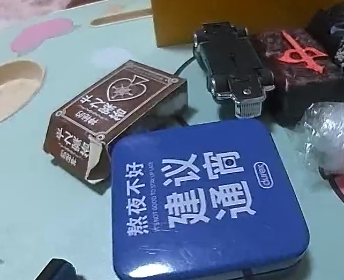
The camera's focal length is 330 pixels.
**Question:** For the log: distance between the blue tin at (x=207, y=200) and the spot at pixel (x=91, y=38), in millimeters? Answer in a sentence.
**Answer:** Going straight from the blue tin at (x=207, y=200) to the spot at pixel (x=91, y=38) covers 177mm.

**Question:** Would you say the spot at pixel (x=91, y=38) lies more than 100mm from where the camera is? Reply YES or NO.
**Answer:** YES

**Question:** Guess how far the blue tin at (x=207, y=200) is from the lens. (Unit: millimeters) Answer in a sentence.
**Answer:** The blue tin at (x=207, y=200) has a depth from the camera of 108mm.

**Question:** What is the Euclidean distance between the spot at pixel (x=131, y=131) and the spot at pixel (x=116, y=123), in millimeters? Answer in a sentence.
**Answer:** Taking depth into account, the spot at pixel (x=131, y=131) and the spot at pixel (x=116, y=123) are 7mm apart.

